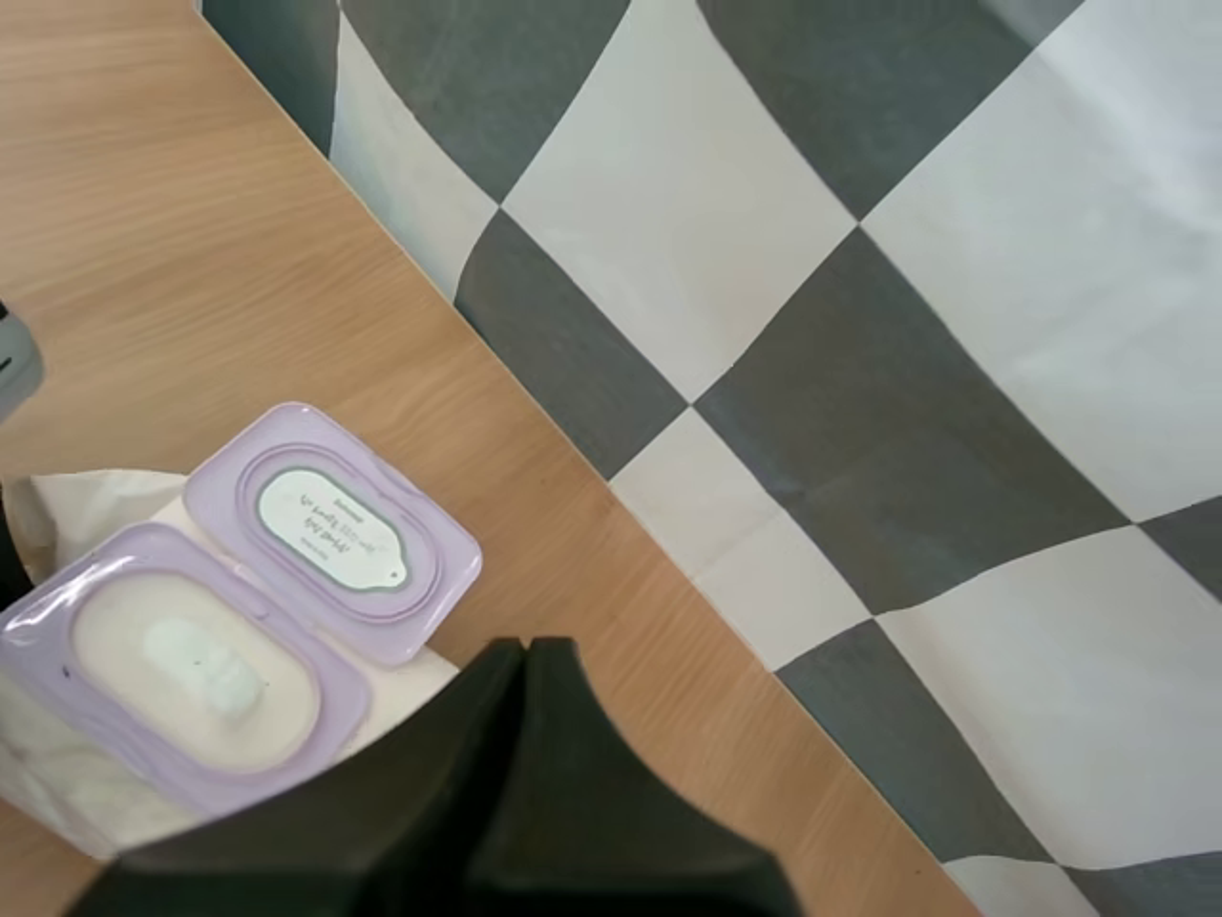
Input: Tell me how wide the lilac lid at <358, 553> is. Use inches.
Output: 2.7 in
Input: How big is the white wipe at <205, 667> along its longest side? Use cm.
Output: 4.3 cm
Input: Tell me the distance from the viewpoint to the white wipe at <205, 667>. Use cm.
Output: 25.0 cm
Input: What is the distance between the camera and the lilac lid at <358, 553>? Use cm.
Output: 29.8 cm
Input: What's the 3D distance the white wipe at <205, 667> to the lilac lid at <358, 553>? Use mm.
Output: 69 mm
